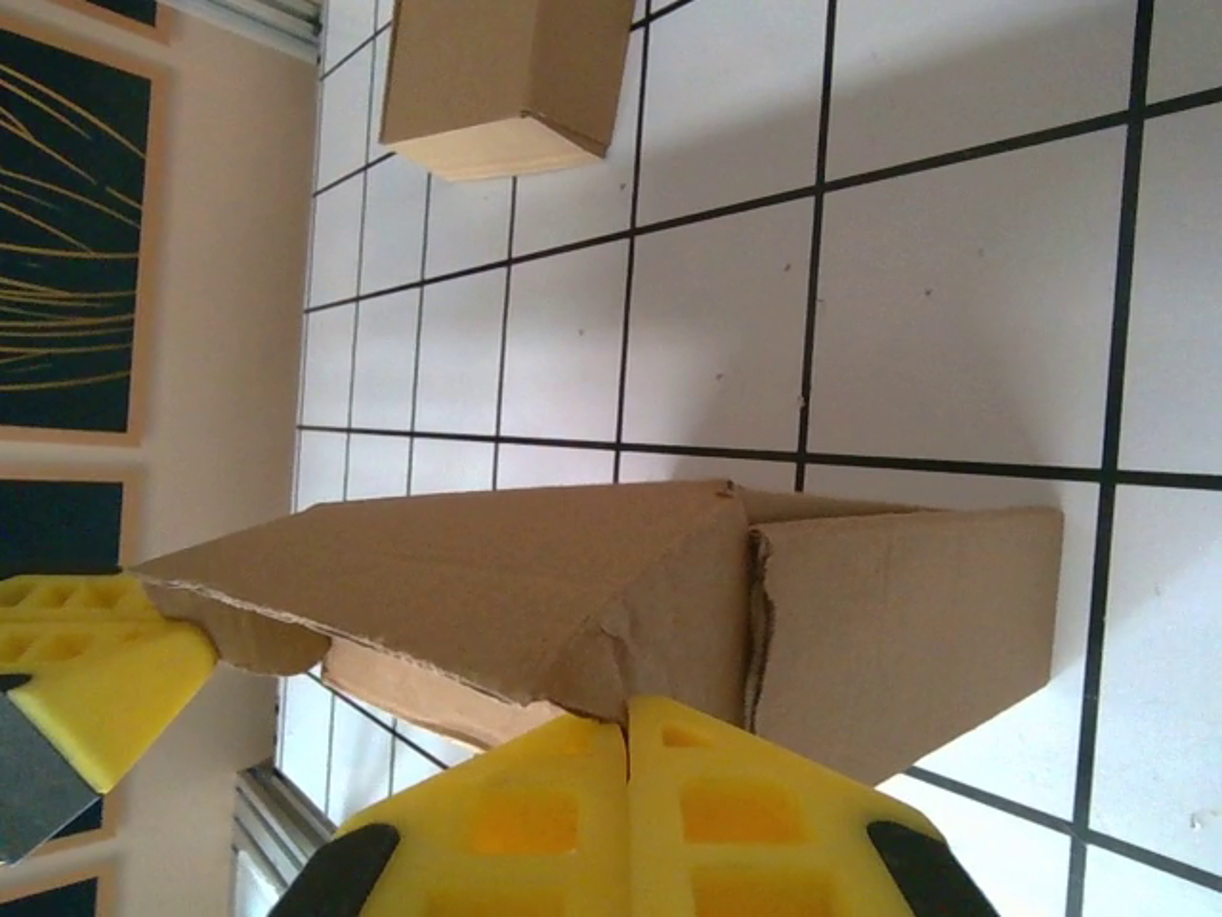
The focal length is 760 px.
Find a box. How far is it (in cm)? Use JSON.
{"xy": [854, 631], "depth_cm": 13.6}
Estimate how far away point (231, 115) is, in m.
0.69
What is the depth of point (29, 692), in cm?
16.6
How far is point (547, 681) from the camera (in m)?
0.08
